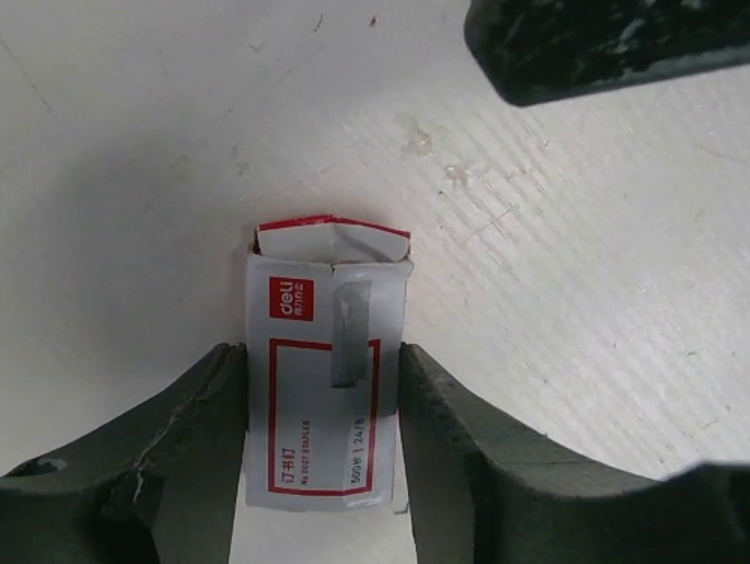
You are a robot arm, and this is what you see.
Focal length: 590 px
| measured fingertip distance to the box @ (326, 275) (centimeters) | 3 |
